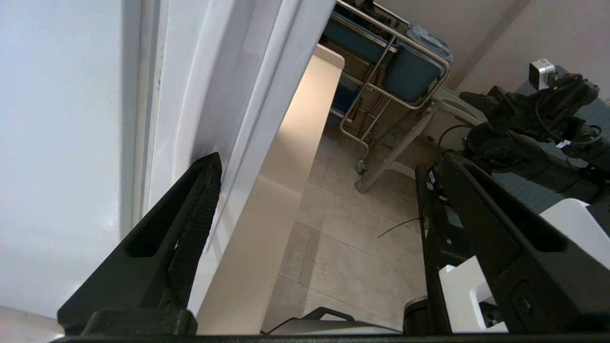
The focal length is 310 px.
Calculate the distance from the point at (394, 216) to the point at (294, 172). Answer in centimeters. roughly 183.9 cm
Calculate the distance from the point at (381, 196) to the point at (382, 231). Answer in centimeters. roughly 32.3 cm
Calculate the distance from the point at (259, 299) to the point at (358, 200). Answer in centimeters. roughly 181.3 cm
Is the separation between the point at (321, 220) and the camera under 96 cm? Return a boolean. false
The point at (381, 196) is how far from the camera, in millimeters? roughly 2267 mm
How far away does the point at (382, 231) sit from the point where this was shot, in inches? roughly 80.1 in
